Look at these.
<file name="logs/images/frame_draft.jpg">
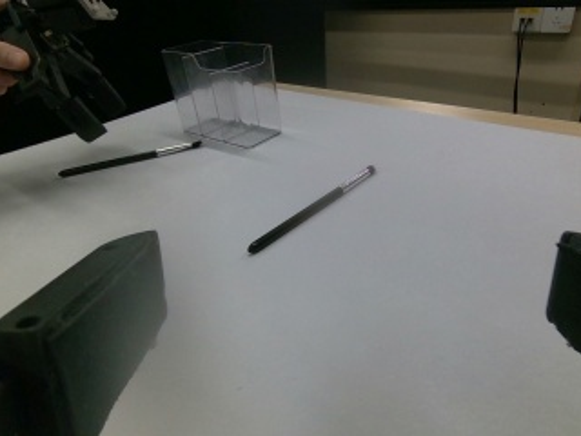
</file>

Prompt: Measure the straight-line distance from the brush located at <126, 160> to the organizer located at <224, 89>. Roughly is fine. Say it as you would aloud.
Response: One hundred thirty-seven millimetres.

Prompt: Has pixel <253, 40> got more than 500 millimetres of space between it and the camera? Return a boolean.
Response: True

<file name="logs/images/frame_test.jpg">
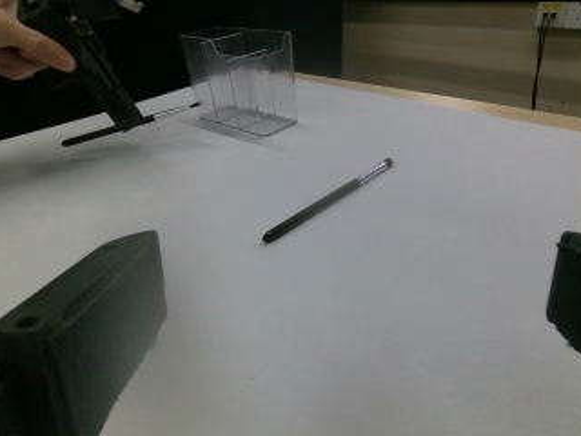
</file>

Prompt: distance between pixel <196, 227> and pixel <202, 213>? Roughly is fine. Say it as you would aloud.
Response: Nineteen millimetres.

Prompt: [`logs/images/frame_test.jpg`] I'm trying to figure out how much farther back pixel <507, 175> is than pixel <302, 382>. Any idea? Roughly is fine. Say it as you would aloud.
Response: One hundred thirty-four millimetres.

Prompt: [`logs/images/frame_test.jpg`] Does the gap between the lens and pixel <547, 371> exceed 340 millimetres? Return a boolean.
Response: False

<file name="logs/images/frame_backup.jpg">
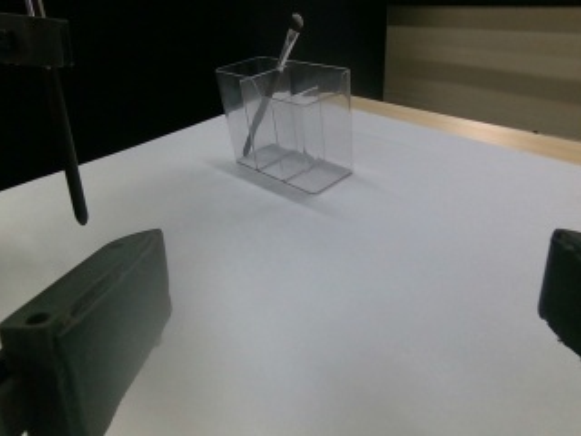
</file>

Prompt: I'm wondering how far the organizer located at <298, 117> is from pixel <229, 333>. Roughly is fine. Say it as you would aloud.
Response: One hundred seventy-nine millimetres.

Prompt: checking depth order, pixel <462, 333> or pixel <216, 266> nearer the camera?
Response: Pixel <462, 333>.

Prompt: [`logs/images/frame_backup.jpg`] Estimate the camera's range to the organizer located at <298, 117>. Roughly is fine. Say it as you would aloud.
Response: Three hundred twenty-five millimetres.

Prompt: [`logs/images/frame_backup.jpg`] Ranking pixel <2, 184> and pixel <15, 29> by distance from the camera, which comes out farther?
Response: Pixel <2, 184>.

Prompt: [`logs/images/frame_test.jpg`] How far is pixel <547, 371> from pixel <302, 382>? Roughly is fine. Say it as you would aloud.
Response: One hundred fourteen millimetres.

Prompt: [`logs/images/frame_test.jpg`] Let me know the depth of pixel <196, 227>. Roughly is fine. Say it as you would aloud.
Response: Three hundred seven millimetres.

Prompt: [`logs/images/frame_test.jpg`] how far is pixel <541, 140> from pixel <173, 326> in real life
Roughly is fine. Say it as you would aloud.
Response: Three hundred sixty-eight millimetres.

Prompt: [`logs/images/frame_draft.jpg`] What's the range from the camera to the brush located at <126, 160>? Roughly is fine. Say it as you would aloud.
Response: Four hundred fifty-three millimetres.

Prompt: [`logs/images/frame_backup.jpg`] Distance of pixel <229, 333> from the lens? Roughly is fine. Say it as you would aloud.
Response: Two hundred forty-three millimetres.

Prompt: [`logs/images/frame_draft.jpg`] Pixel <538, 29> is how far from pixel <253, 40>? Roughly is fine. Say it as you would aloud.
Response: Nine hundred eight millimetres.

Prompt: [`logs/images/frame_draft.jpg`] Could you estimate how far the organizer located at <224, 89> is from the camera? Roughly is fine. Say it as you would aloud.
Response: Four hundred twenty-three millimetres.

